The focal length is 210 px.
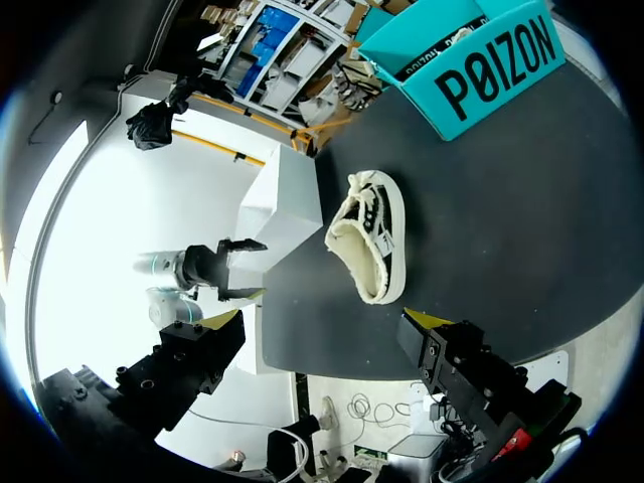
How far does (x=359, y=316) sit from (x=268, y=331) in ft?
1.43

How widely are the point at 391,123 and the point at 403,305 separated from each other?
1.358ft

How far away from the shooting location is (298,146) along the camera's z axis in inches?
89.21

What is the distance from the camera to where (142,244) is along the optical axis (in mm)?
1187

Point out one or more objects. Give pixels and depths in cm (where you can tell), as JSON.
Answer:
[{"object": "shoe", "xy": [370, 232], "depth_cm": 31.7}, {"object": "shoebox", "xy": [484, 69]}]

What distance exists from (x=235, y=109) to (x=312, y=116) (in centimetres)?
101.4

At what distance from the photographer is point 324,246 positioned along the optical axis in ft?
1.80

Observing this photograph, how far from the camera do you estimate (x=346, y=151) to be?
0.57m

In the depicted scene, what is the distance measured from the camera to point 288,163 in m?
0.61

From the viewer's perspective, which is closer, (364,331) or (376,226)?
(376,226)

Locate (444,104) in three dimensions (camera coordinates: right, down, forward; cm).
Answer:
(19.0, -21.2, 24.3)

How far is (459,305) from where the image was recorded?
0.818 feet

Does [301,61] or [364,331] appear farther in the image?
[301,61]

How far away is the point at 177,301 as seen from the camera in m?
0.41

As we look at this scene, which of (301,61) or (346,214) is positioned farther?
(301,61)

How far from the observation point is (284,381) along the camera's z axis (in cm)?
147.6

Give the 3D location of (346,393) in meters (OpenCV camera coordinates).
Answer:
(0.170, 1.113, 1.226)

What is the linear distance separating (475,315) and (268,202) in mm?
797
